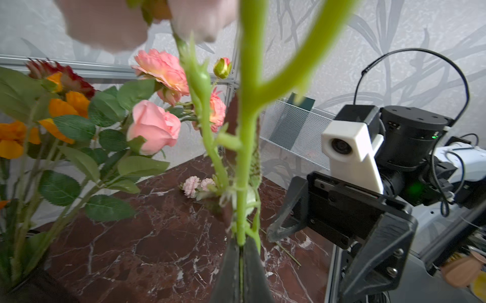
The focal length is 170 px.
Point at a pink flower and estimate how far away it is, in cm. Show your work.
Pixel: (156, 124)
Endpoints: (147, 155), (159, 107)
Size in pixels = √((159 − 147)² + (155 − 107)²) = 49 px
Real size ≈ 5.3 cm
Distance = focal length × real size ÷ size in pixels = 170 × 5.3 ÷ 49 = 18.4 cm
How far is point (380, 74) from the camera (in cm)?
60.2
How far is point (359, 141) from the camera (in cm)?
14.4
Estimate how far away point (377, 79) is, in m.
0.610
